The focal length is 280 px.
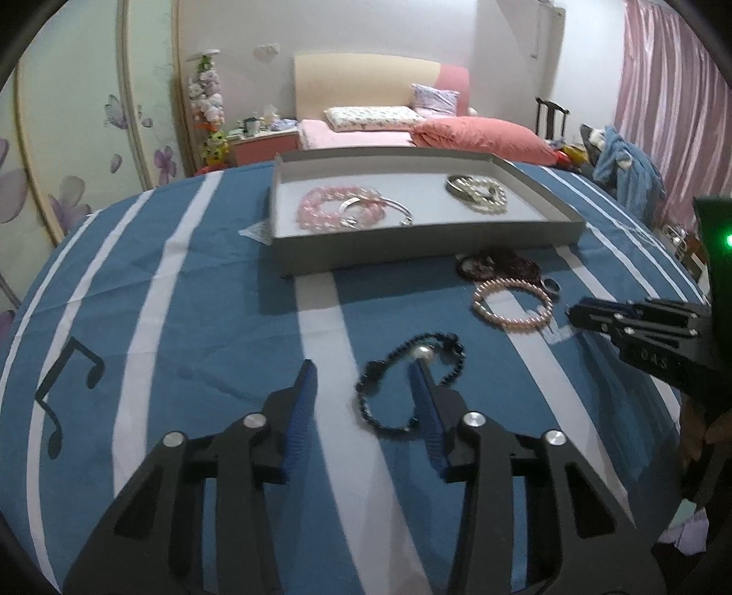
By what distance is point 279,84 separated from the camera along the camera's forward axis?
1.561 m

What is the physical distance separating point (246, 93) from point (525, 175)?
2.113 metres

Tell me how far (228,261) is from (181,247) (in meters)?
0.068

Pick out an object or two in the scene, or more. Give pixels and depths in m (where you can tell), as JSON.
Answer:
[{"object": "black bead bracelet", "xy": [458, 352]}, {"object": "tray", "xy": [411, 249], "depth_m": 0.205}]

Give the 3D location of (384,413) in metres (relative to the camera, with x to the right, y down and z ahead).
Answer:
(0.010, 0.058, 0.133)

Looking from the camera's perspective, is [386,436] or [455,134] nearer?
[386,436]

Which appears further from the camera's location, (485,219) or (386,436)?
(485,219)

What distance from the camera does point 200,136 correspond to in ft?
5.051

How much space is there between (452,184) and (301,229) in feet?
0.627

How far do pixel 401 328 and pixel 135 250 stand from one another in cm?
28.2

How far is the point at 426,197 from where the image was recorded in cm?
29.7

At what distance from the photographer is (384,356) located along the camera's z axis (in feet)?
0.515

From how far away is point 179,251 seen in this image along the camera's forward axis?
0.721 feet

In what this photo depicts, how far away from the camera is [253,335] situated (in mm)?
162

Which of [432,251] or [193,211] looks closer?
[432,251]

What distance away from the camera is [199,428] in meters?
0.118

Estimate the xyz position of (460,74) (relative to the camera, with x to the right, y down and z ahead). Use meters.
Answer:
(0.806, -1.904, 1.729)

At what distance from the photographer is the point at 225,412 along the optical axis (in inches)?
4.97
